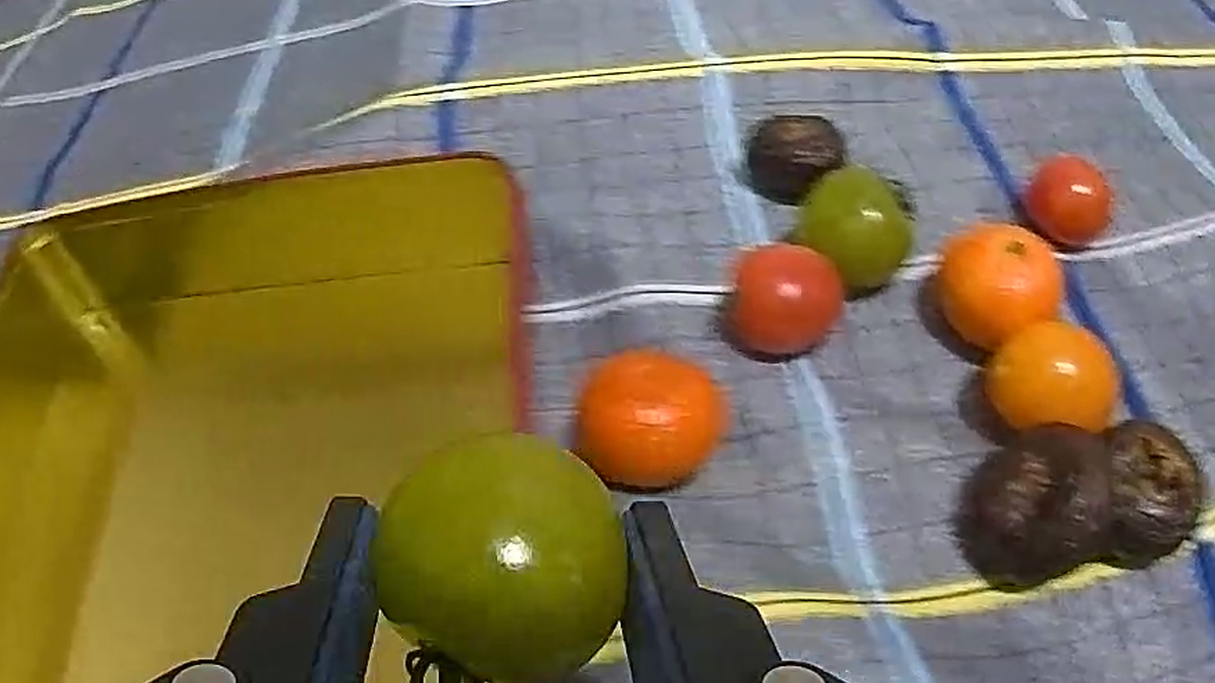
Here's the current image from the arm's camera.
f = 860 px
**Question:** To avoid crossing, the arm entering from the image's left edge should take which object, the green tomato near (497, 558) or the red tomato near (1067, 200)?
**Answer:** the green tomato

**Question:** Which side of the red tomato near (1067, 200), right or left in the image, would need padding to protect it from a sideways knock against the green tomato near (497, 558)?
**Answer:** left

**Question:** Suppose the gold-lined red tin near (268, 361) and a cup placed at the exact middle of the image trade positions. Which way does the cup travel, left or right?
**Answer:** left

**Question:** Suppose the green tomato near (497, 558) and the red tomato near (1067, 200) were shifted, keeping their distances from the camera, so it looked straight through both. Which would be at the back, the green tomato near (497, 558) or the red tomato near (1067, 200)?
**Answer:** the red tomato

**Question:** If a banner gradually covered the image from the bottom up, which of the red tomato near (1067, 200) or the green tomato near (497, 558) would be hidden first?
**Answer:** the green tomato

